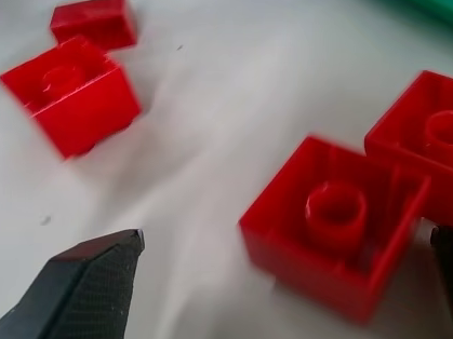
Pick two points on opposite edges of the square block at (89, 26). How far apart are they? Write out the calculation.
Real size ≈ 3.2 cm
Opposite edges: (53, 34), (133, 18)
Size in pixels = sqrt((133 - 53)^2 + (34 - 18)^2) = 82 px
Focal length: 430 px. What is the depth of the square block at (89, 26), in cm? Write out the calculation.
Distance = focal length * real size / size in pixels = 430 * 3.2 / 82 = 16.8 cm
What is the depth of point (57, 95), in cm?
13.6
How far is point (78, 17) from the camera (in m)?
0.168
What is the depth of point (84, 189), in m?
0.144
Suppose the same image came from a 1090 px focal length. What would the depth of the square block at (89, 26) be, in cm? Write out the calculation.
Distance = focal length * real size / size in pixels = 1090 * 3.2 / 82 = 42.5 cm
